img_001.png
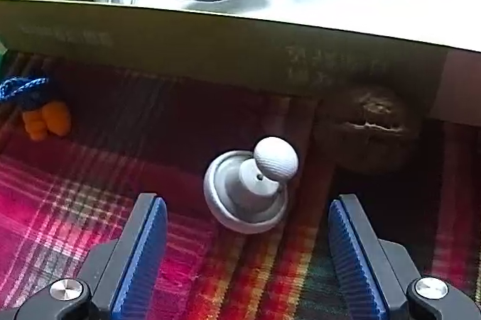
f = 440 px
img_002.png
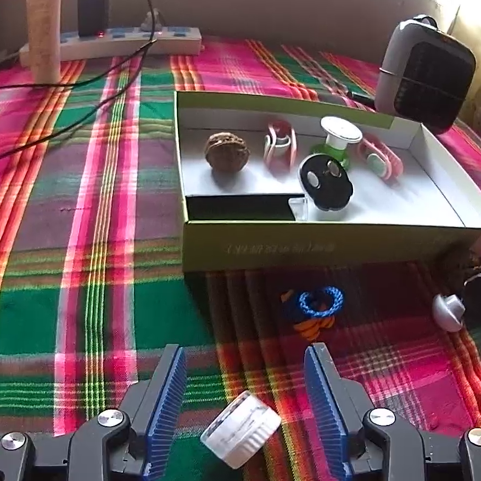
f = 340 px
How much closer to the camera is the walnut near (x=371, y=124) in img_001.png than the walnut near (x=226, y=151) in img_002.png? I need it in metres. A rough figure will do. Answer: 0.09
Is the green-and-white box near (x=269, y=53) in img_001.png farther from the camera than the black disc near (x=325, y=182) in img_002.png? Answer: No
